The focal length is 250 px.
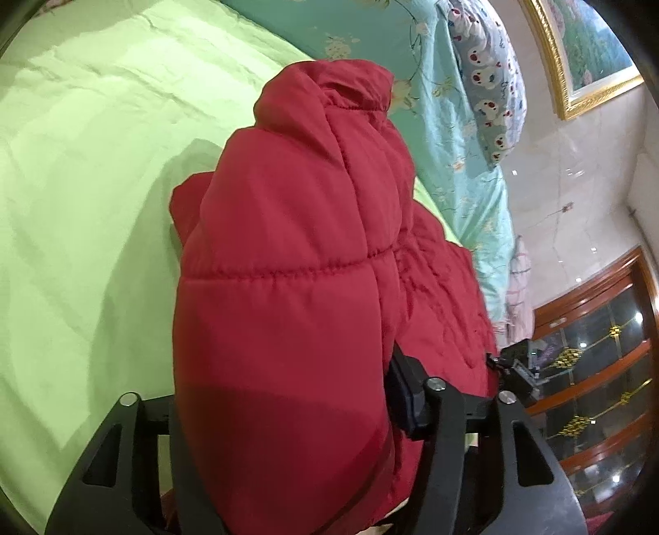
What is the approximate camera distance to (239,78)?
24.0 centimetres

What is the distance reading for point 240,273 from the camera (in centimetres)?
7.0

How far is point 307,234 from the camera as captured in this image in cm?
7.6

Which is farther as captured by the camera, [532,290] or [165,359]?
[532,290]

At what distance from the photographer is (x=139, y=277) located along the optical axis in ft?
0.369

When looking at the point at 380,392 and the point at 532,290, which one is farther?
the point at 532,290

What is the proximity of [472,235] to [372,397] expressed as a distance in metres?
0.953

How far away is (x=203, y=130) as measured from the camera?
183mm

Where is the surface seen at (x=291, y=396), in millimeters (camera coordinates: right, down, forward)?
(-8, 35, 63)

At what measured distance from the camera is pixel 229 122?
0.694ft

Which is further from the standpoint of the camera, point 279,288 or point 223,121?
point 223,121

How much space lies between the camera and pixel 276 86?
0.303 feet

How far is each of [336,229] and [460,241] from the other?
3.107ft

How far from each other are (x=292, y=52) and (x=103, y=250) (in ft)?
1.390

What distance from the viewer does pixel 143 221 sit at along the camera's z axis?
12.3 centimetres

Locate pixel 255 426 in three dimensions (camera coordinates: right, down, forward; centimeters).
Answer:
(-1.7, 4.3, 5.8)

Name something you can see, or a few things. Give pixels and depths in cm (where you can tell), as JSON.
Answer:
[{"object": "puffy red quilted jacket", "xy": [288, 247], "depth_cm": 7.4}, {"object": "green bed sheet", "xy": [82, 164]}, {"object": "wooden glass cabinet", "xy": [597, 370]}, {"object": "gold-framed painting", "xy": [588, 49]}]

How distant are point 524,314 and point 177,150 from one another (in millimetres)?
1795
